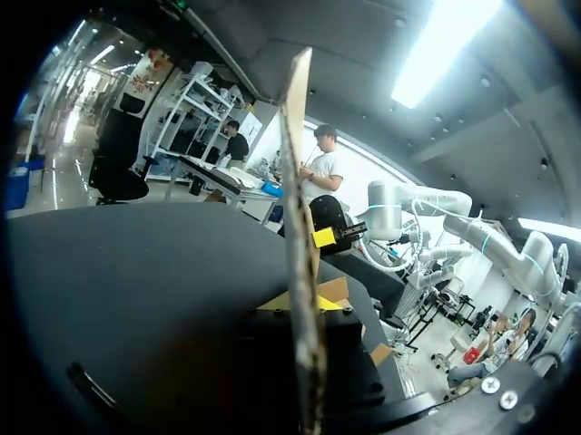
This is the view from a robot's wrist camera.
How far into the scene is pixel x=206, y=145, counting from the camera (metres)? About 3.03 m
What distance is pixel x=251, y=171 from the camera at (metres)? About 4.53 m
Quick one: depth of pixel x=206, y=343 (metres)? About 0.18 m
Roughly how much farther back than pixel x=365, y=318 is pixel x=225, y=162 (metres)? About 3.12 m
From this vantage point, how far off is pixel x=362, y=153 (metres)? About 4.40 m
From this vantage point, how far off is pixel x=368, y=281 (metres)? About 1.14 m
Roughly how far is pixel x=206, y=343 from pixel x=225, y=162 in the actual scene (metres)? About 3.91 m
